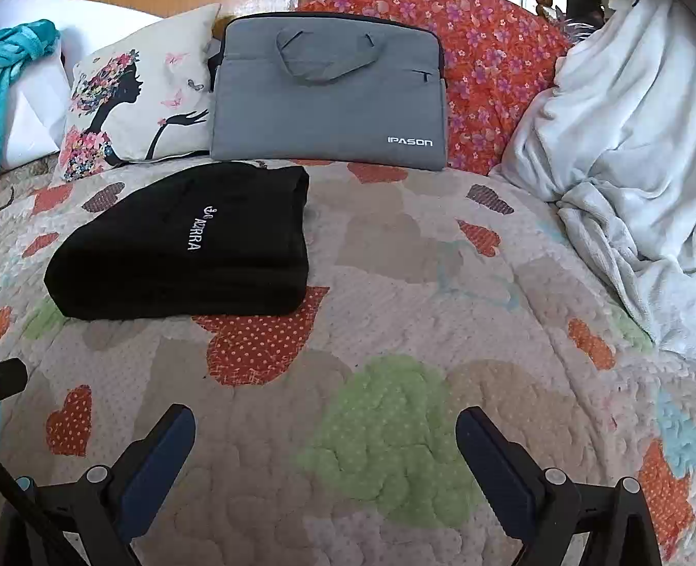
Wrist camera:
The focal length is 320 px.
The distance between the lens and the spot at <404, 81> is 17 inches.
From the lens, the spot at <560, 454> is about 5 inches away.
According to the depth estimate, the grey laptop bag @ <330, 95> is 17 inches from the camera.
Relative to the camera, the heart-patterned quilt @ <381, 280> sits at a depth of 9 inches.
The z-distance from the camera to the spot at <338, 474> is 5 inches.
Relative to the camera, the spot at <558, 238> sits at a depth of 14 inches.
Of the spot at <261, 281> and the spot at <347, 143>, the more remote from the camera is the spot at <347, 143>.
